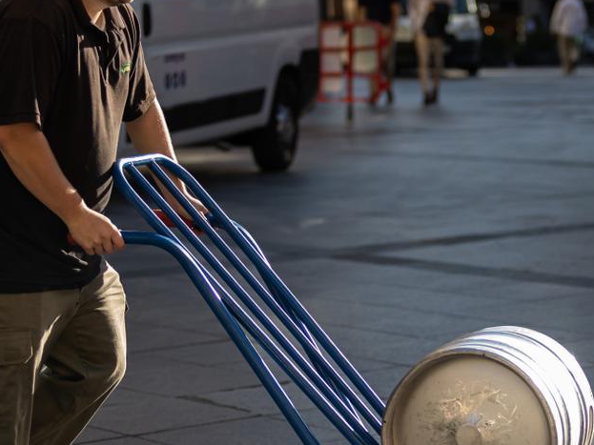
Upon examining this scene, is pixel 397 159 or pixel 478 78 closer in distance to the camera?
pixel 397 159

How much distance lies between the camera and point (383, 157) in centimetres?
1691

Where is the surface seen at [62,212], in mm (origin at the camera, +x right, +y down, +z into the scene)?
(-523, -23, 4231)

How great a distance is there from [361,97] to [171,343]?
16.9 metres

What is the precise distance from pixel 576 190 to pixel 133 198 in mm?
9828

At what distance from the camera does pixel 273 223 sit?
12203mm

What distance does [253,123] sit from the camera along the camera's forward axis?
15.0m

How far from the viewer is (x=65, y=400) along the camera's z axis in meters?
4.67

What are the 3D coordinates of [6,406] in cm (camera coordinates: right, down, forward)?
(-67, 43, 439)

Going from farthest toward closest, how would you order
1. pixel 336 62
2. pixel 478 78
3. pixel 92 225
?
pixel 478 78 → pixel 336 62 → pixel 92 225

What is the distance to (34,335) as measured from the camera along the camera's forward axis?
440 cm

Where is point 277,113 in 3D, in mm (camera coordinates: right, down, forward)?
(-157, -900, 15645)

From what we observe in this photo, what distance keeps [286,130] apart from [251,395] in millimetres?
8981

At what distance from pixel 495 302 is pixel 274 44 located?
6.82m

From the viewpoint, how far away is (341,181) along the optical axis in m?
14.9

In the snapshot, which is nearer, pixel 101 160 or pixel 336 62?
pixel 101 160

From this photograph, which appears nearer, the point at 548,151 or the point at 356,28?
the point at 548,151

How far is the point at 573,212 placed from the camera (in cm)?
1256

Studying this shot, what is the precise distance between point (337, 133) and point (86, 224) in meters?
16.1

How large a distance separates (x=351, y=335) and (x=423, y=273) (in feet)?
6.14

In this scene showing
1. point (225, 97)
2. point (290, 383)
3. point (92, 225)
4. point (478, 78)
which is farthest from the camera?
point (478, 78)

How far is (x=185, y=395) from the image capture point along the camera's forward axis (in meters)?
6.96

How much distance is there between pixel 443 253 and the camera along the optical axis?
34.9 ft
